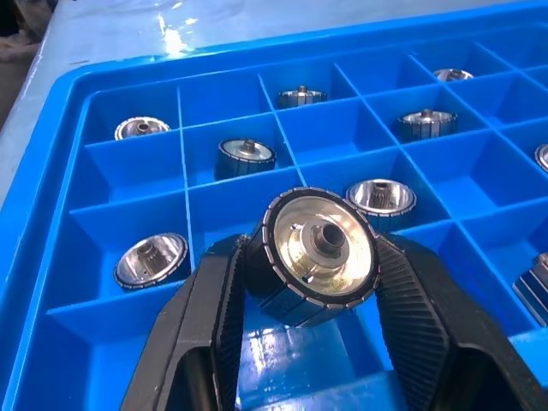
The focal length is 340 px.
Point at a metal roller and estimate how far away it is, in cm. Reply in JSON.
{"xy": [312, 260], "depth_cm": 8.5}
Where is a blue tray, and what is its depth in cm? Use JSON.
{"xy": [90, 193], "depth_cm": 15.8}
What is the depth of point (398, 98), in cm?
19.3
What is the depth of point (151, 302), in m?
0.12
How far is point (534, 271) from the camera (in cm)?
12.7
